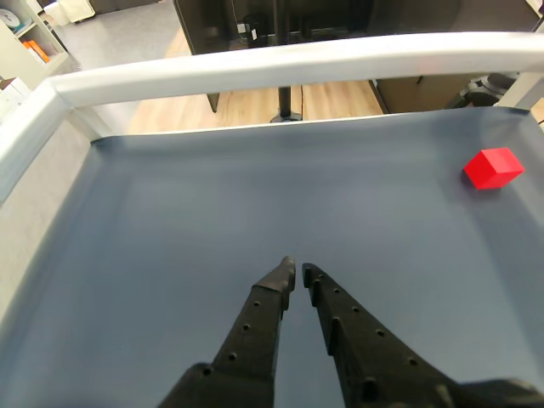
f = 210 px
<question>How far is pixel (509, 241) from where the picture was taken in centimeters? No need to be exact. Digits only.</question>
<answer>22</answer>
